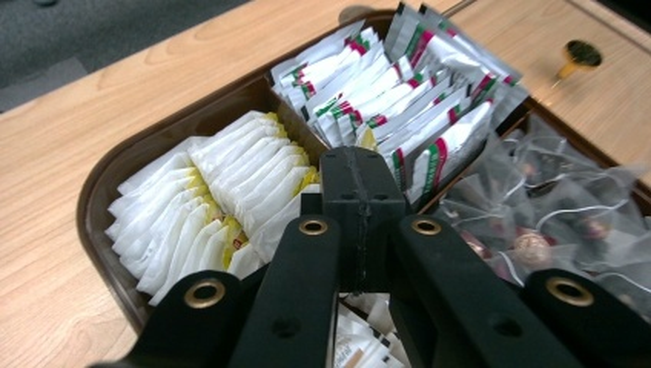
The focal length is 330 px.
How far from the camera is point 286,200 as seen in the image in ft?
0.64

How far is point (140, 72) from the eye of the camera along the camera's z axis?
274 mm

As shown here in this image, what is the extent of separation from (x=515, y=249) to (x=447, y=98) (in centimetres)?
9.5

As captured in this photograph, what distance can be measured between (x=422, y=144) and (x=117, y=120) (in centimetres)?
22.4

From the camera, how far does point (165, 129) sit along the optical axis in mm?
186

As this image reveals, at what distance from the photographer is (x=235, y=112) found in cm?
21.1

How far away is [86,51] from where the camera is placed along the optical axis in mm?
1142

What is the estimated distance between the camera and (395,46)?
23.9 centimetres

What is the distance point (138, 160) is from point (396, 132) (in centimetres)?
14.7

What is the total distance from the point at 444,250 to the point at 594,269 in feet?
0.50

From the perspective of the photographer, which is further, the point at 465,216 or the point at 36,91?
the point at 36,91

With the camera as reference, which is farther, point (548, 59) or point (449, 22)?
point (548, 59)

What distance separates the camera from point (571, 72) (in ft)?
0.98

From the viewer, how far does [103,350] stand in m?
0.18

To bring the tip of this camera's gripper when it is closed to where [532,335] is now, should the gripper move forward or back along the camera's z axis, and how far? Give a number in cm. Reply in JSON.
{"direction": "back", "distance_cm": 6.3}

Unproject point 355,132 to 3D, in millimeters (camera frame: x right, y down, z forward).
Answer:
(18, -31, 199)

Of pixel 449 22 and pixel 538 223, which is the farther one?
pixel 449 22

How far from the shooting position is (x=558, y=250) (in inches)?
6.62

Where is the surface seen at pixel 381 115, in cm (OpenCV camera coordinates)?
(3.3, -4.1, 19.7)

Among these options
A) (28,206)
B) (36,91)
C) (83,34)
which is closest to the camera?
(28,206)

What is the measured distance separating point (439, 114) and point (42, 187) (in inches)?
10.48

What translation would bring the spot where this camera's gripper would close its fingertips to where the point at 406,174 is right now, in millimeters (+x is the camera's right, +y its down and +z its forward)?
(40, -8, 96)

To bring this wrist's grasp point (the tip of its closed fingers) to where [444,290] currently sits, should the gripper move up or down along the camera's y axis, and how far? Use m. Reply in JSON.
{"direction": "down", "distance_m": 0.017}

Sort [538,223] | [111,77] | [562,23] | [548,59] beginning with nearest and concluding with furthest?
[538,223], [111,77], [548,59], [562,23]

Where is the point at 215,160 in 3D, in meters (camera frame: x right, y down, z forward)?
(-0.065, -0.014, 0.195)

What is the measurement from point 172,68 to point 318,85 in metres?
0.15

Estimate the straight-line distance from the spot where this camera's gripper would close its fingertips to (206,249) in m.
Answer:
0.11
